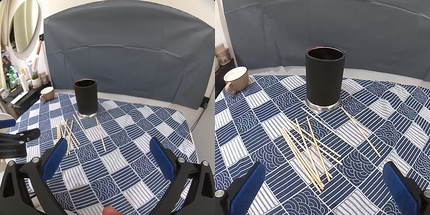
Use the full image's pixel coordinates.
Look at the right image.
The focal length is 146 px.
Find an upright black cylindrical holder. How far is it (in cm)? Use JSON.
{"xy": [325, 77], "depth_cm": 36.1}
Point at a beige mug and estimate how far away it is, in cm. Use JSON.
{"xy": [236, 78], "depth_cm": 44.3}
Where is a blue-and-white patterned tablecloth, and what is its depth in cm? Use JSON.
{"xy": [407, 114], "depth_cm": 43.7}
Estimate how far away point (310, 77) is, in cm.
37.6
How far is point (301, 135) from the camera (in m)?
0.369
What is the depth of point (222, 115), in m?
0.416
